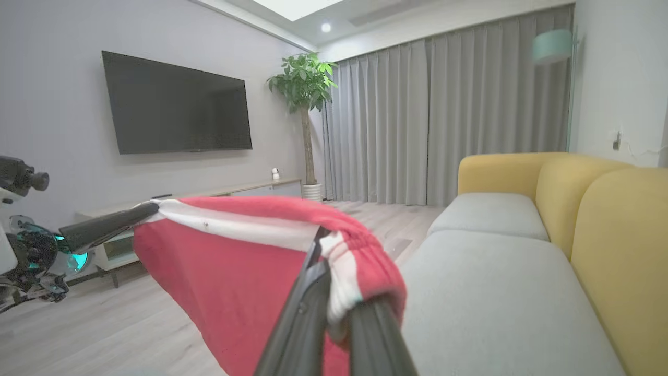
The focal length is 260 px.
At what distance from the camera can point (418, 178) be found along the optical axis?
11.452 ft

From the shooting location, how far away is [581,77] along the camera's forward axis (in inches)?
84.38

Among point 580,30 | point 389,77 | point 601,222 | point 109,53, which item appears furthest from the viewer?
point 389,77

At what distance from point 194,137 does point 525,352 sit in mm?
2587

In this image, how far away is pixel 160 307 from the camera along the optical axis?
142.2 cm

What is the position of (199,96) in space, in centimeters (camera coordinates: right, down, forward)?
(-121.2, -100.7, 229.2)

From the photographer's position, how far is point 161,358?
103.7cm

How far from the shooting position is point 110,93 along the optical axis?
1747 millimetres

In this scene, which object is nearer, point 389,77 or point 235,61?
point 235,61

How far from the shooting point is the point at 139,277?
1.80m

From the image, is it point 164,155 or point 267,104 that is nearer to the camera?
point 164,155

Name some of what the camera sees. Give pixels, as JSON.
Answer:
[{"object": "garment", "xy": [224, 272]}]

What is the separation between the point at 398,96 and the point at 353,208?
1.60m

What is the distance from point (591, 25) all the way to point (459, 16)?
4.488ft

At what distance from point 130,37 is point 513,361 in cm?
284.6

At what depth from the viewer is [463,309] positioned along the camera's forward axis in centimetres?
64.2

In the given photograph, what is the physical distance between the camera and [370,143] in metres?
3.75

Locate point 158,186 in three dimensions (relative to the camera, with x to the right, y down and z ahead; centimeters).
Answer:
(-147.1, -18.9, 212.8)
